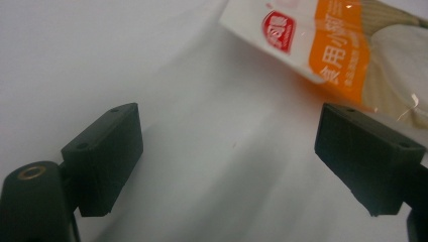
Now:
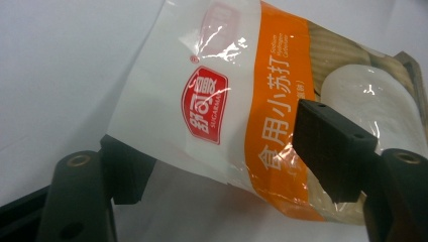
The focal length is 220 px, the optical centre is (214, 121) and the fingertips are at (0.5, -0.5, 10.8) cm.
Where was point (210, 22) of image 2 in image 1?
out of view
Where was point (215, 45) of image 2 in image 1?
[284, 1]
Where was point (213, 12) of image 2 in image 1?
out of view
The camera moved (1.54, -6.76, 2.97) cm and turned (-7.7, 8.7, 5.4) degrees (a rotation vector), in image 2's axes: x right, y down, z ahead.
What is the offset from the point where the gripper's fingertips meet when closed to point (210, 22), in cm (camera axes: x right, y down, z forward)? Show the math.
In image 1: out of view, so can't triangulate
Depth ≈ 13.3 cm
Right of the camera = (x − centre x) × depth / focal length = (210 − 214) × 13.3 / 220 = -0.2 cm
Down from the camera = (y − centre y) × depth / focal length = (22 − 121) × 13.3 / 220 = -6.0 cm
From the fingertips = (right, down, depth) − fingertips = (-0.2, -6.0, 13.3) − (0.5, -0.5, 10.8) = (-0.7, -5.5, 2.5) cm
Would closing now pinch that exact spot? no
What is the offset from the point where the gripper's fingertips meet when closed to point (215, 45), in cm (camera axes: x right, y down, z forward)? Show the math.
In image 1: (284, 1)
Lens distortion: small
Without the rotation = (284, 1) rotated by (7.7, -8.7, -5.4) degrees = (240, -41)
Shift in y = -41 − 45 = -86 px
Pixels from centre = -41 − 121 = -162 px
Depth = (focal length × move down − pixels from centre × move ahead) / shift = (220 × (-6.76) − (-162) × 2.97) / (-86) = (-1487.2 − (-481.14)) / (-86) = -1006.06 / (-86) = 11.7 cm
Right of the camera = (x − centre x) × depth / focal length = (215 − 214) × 11.7 / 220 = 0.1 cm
Down from the camera = (y − centre y) × depth / focal length = (45 − 121) × 11.7 / 220 = -4.0 cm
From the fingertips = (right, down, depth) − fingertips = (0.1, -4.0, 11.7) − (0.5, -0.5, 10.8) = (-0.4, -3.5, 0.9) cm
Would closing now pinch that exact spot? no
